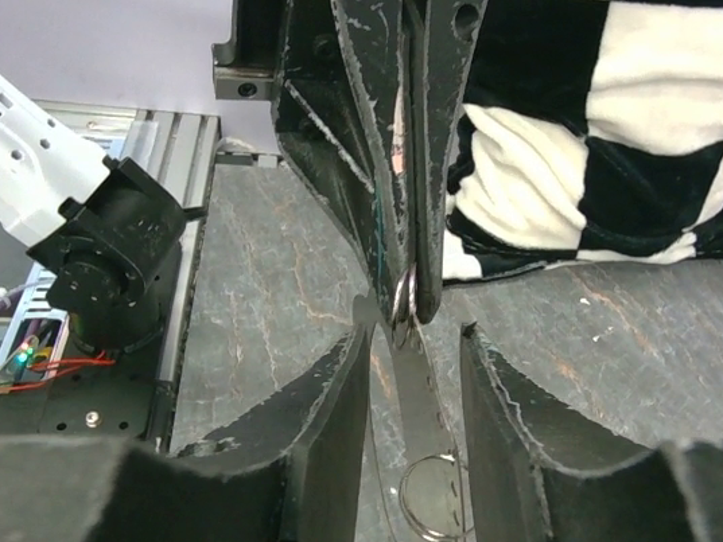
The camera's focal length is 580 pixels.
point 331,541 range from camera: 3 in
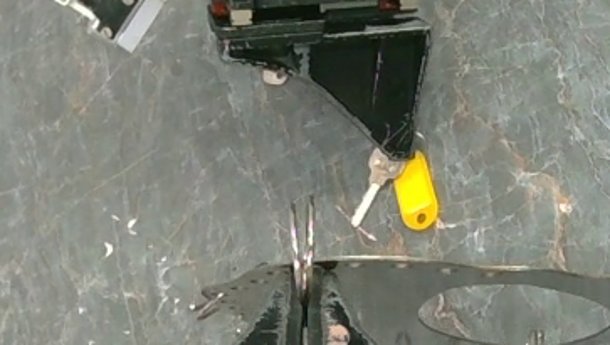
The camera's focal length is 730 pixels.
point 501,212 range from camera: 15 in
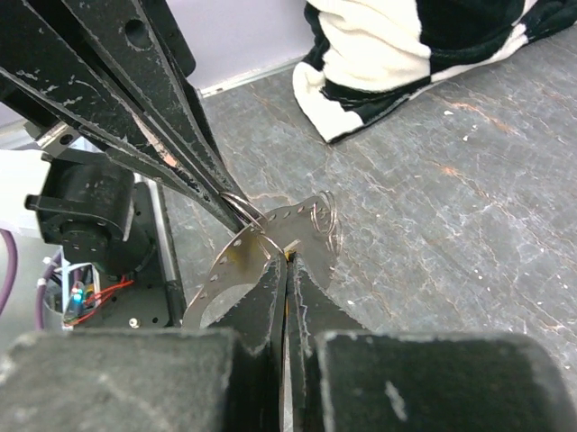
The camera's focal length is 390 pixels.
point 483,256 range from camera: 16 in
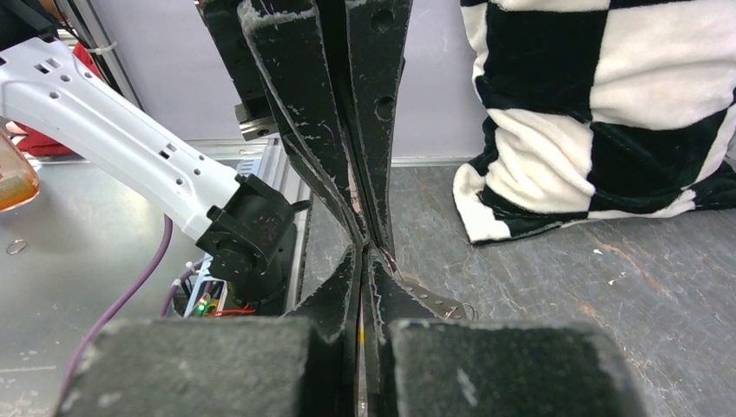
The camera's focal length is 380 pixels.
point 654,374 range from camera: 15 in
